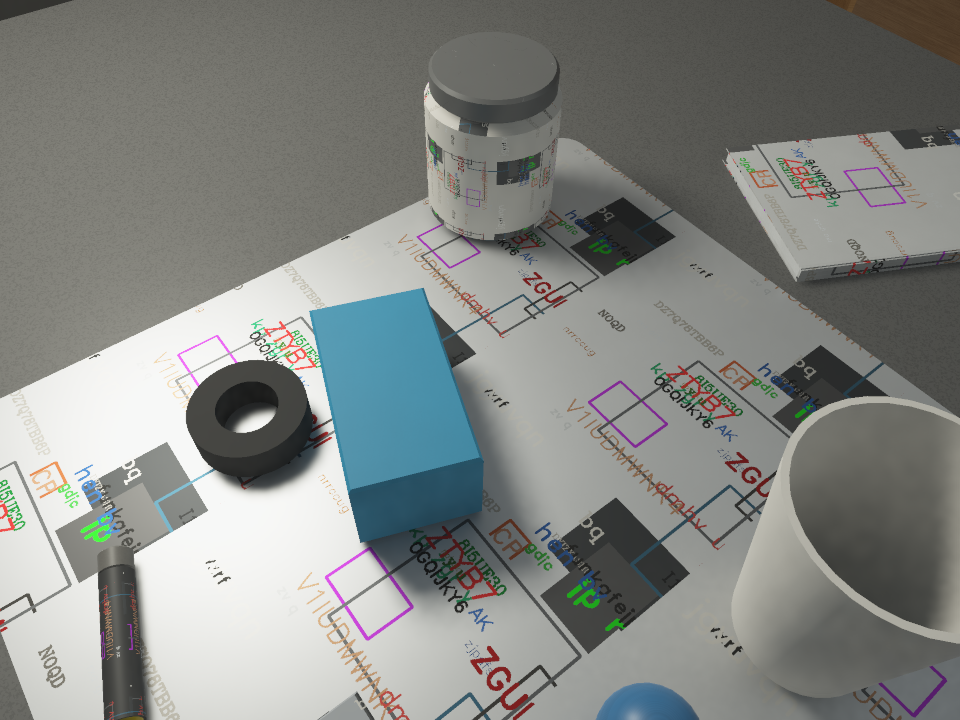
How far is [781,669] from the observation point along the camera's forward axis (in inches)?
12.30

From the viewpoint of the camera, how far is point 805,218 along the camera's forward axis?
0.499m

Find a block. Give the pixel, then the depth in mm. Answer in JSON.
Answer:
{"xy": [397, 415], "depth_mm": 350}

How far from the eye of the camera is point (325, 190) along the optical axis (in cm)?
52.7

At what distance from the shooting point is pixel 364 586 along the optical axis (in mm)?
351

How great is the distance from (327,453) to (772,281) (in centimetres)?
29.3

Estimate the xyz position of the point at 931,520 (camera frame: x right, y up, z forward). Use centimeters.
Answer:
(17.9, -6.4, 30.2)

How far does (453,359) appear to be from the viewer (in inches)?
17.13

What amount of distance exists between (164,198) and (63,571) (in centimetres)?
26.7

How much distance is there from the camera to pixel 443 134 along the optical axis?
0.440 meters

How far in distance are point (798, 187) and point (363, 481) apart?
1.215 ft

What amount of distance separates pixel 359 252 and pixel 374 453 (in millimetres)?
190

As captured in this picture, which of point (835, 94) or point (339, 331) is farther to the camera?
point (835, 94)

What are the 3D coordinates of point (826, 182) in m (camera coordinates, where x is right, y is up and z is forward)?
(0.238, 0.122, 0.523)

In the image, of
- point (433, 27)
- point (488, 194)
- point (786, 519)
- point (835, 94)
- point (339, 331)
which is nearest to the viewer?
point (786, 519)

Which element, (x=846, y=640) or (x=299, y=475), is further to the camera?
(x=299, y=475)

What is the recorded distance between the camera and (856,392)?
42.5 centimetres

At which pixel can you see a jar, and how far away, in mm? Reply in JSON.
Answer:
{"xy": [492, 134], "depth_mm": 428}

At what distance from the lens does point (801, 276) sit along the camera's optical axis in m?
0.475
